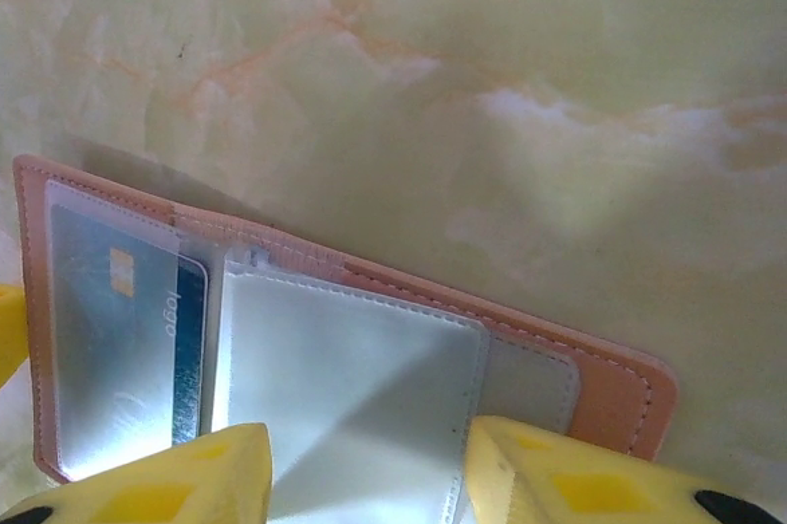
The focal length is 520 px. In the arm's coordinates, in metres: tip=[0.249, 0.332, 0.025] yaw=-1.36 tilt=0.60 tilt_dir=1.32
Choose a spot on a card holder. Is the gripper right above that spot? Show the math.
Card holder: at (555, 378)
Spot straight below the gripper: (391, 425)
Offset right in the picture ≈ 0.029 m
Offset up in the picture ≈ 0.014 m
Picture right, in the arm's axes = (cos(yaw), sin(yaw)) = (cos(-1.36), sin(-1.36)) = (0.209, -0.978)
Picture up, in the arm's axes = (-sin(yaw), cos(yaw)) = (0.978, 0.209)
Move = offset right × picture right + offset up × picture up = 0.029 × (0.209, -0.978) + 0.014 × (0.978, 0.209) = (0.020, -0.025) m
Goal = tip + move = (0.249, 0.332) + (0.020, -0.025) = (0.269, 0.307) m
Length of the move = √(0.020² + (-0.025)²) = 0.032 m
Lined up (within 0.02 m)? 0.032 ≥ 0.02, so no
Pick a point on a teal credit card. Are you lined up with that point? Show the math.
Teal credit card: at (126, 298)
Spot straight below the gripper: (391, 425)
Offset right in the picture ≈ -0.069 m
Offset up in the picture ≈ 0.018 m
Picture right, in the arm's axes = (cos(yaw), sin(yaw)) = (cos(-1.36), sin(-1.36)) = (0.209, -0.978)
Picture up, in the arm's axes = (-sin(yaw), cos(yaw)) = (0.978, 0.209)
Move = offset right × picture right + offset up × picture up = -0.069 × (0.209, -0.978) + 0.018 × (0.978, 0.209) = (0.003, 0.071) m
Goal = tip + move = (0.249, 0.332) + (0.003, 0.071) = (0.252, 0.403) m
Length of the move = √(0.003² + 0.071²) = 0.071 m
Lined up (within 0.02 m)? 0.071 ≥ 0.02, so no
